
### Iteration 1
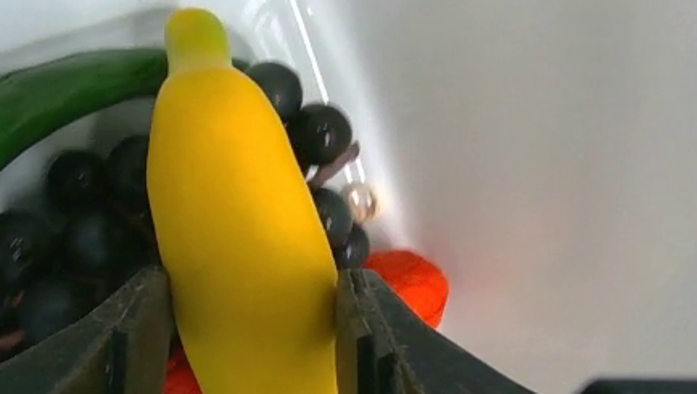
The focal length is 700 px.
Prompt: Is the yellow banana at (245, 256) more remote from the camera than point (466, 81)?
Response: no

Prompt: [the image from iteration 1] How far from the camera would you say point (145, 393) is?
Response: The estimated depth of point (145, 393) from the camera is 10.7 centimetres.


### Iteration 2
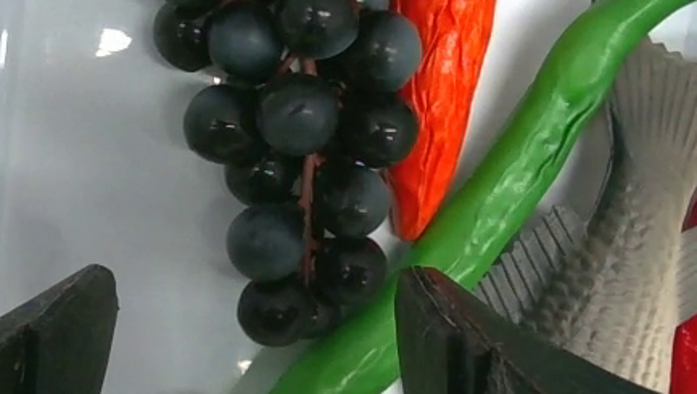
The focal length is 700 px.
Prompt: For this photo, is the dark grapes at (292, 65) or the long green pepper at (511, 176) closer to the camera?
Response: Between the dark grapes at (292, 65) and the long green pepper at (511, 176), the one that comes first in depth is the dark grapes.

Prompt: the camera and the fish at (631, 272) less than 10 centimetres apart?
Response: no

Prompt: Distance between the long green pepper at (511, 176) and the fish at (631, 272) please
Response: The distance separating the long green pepper at (511, 176) and the fish at (631, 272) is roughly 4.3 centimetres.


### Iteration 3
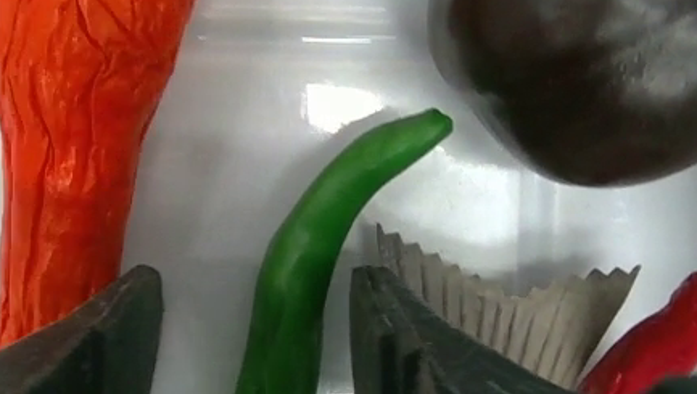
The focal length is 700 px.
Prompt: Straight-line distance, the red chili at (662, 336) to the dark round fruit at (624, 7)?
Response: A string stretched from the red chili at (662, 336) to the dark round fruit at (624, 7) would measure 6.1 centimetres.

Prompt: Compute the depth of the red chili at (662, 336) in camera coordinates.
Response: The camera is separated from the red chili at (662, 336) by 13.3 centimetres.

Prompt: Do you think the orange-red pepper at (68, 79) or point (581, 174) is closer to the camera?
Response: Out of the orange-red pepper at (68, 79) and point (581, 174), closest to the camera is the orange-red pepper at (68, 79).

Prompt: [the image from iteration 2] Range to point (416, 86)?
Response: Point (416, 86) appears at a camera distance of 17.4 centimetres.

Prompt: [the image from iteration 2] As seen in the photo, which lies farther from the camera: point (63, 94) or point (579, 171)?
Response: Checking point (63, 94) against point (579, 171), the farther from the camera turns out to be point (579, 171).

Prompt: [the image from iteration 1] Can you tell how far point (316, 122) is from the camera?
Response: The distance between the lens and point (316, 122) is 19.3 centimetres.

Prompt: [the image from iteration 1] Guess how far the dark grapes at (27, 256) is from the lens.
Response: The distance from the camera to the dark grapes at (27, 256) is 15.9 centimetres.

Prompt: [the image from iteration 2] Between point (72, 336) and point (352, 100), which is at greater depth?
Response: Seen from the camera, of point (72, 336) and point (352, 100) the further one is point (352, 100).

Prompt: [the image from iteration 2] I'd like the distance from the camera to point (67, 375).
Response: The range from the camera to point (67, 375) is 11.2 centimetres.

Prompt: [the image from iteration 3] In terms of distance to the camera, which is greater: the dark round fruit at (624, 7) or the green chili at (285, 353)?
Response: Depth comparison of the dark round fruit at (624, 7) and the green chili at (285, 353): the farther is the green chili.

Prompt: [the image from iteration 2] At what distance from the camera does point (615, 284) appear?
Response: Seen from the camera, point (615, 284) lies at a depth of 19.5 centimetres.

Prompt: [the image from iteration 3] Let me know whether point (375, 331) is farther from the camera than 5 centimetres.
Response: yes

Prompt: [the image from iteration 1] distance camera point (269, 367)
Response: The depth of point (269, 367) is 14.1 centimetres.

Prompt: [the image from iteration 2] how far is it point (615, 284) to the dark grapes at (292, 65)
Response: The vector from point (615, 284) to the dark grapes at (292, 65) has a length of 10.7 centimetres.

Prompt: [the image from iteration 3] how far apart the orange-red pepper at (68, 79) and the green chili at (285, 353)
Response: The orange-red pepper at (68, 79) and the green chili at (285, 353) are 7.0 centimetres apart.

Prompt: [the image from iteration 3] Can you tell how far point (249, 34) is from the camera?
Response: The z-distance from the camera to point (249, 34) is 15.0 centimetres.

